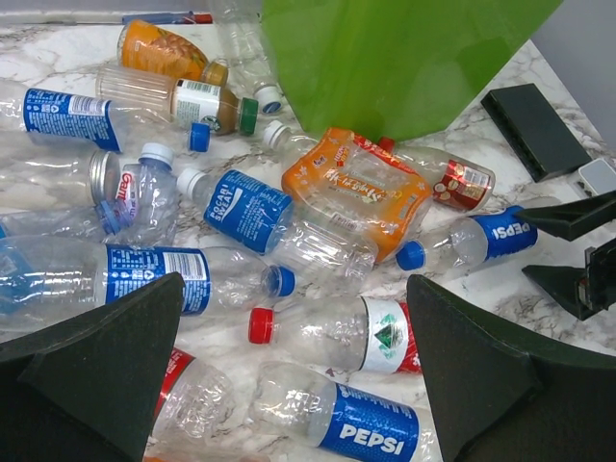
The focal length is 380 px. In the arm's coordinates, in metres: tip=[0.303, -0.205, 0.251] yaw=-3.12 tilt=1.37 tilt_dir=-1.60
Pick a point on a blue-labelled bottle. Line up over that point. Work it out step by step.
Blue-labelled bottle: at (474, 240)
Spot straight below the gripper: (243, 370)
Offset right in the picture ≈ 0.232 m
Offset up in the picture ≈ 0.133 m
Picture right, in the arm's axes = (cos(yaw), sin(yaw)) = (cos(-3.12), sin(-3.12)) = (-1.000, -0.022)
Picture up, in the arm's axes = (-sin(yaw), cos(yaw)) = (0.022, -1.000)
Move = offset right × picture right + offset up × picture up = 0.232 × (-1.000, -0.022) + 0.133 × (0.022, -1.000) = (-0.229, -0.138) m
Goal = tip + move = (0.303, -0.205) + (-0.229, -0.138) = (0.074, -0.343) m
Distance to move = √((-0.229)² + (-0.138)²) = 0.267 m
Lined up already (within 0.02 m)? 0.267 ≥ 0.02, so no
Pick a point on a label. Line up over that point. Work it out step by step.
Label: at (52, 113)
Spot straight below the gripper: (243, 370)
Offset right in the picture ≈ -0.202 m
Offset up in the picture ≈ 0.214 m
Picture right, in the arm's axes = (cos(yaw), sin(yaw)) = (cos(-3.12), sin(-3.12)) = (-1.000, -0.022)
Picture up, in the arm's axes = (-sin(yaw), cos(yaw)) = (0.022, -1.000)
Move = offset right × picture right + offset up × picture up = -0.202 × (-1.000, -0.022) + 0.214 × (0.022, -1.000) = (0.207, -0.210) m
Goal = tip + move = (0.303, -0.205) + (0.207, -0.210) = (0.510, -0.415) m
Distance to move = √(0.207² + (-0.210)²) = 0.295 m
Lined up already (within 0.02 m)? 0.295 ≥ 0.02, so no
